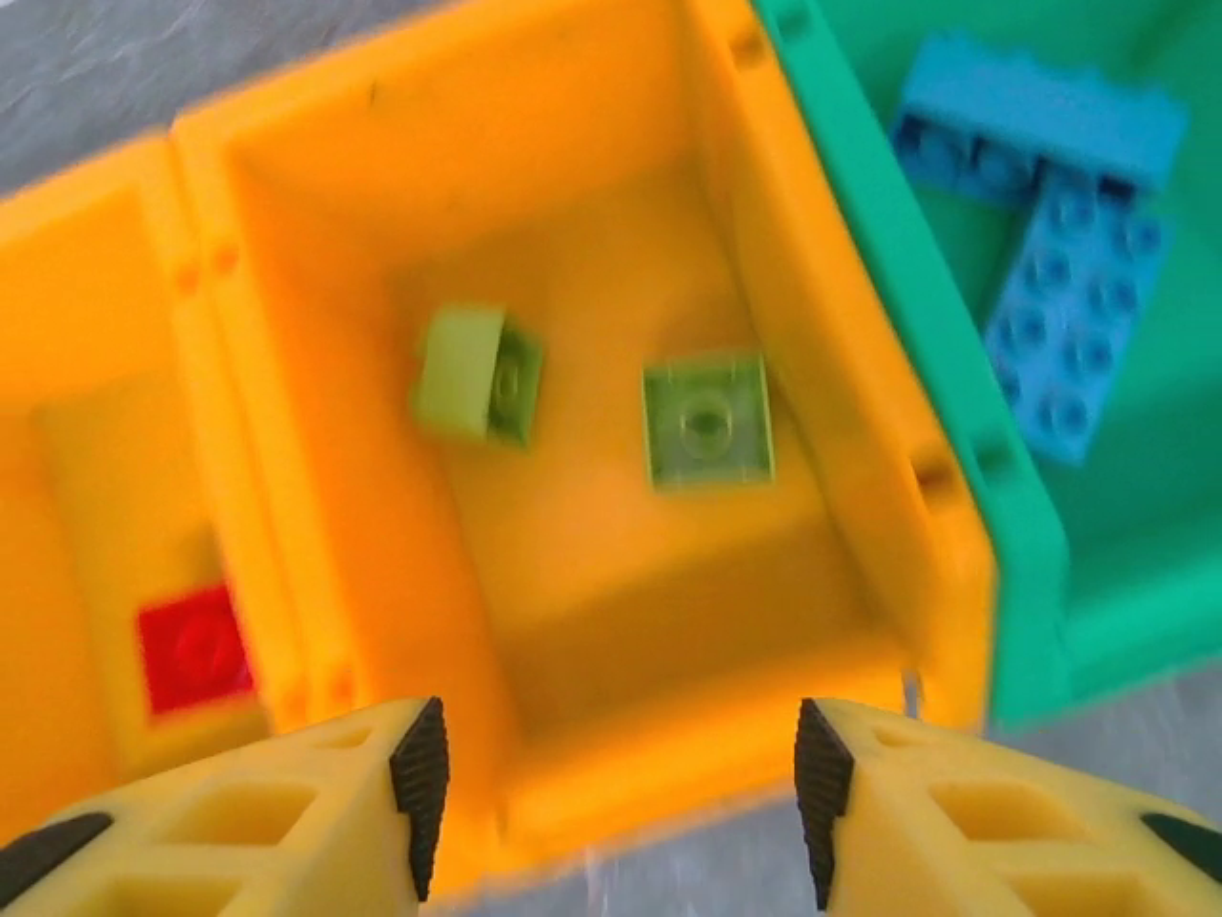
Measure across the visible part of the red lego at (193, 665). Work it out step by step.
Real size ~ 2.9 cm
Endpoints: (176, 599), (204, 704)
Size in the image = sqrt((204 - 176)**2 + (704 - 599)**2) = 109 px
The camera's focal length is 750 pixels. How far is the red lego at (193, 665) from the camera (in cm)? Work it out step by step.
Depth = focal length * real size / size in the image = 750 * 2.9 / 109 = 20.0 cm
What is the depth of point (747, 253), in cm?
18.3
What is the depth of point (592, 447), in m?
0.212
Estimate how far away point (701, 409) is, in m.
0.187
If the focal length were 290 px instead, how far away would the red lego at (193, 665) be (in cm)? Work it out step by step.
Depth = focal length * real size / size in the image = 290 * 2.9 / 109 = 7.7 cm
